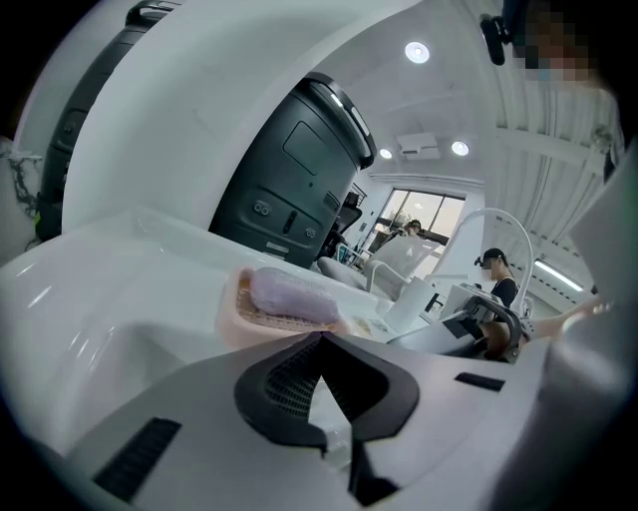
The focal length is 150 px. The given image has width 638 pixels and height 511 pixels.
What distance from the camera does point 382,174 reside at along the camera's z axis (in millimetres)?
5664

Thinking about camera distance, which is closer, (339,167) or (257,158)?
(257,158)

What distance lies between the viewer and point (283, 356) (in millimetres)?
71

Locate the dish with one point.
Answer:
(251,321)

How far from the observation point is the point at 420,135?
132.96 inches

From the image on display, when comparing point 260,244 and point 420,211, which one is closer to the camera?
point 260,244

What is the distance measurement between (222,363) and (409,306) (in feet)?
1.01

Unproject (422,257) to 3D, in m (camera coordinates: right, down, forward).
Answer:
(0.629, 0.005, 0.807)

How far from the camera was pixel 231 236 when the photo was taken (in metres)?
0.43

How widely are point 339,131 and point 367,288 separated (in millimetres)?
684

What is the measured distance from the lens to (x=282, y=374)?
64 millimetres

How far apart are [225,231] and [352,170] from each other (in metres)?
0.58

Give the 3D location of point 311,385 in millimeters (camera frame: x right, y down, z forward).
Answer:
(-5, 89, 85)

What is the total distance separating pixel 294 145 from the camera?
413 mm

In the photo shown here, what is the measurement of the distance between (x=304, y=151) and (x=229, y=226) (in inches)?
13.53

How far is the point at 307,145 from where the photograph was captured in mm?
435

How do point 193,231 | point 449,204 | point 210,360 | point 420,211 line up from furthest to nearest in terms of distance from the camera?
1. point 420,211
2. point 449,204
3. point 193,231
4. point 210,360

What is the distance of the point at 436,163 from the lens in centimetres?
389.8
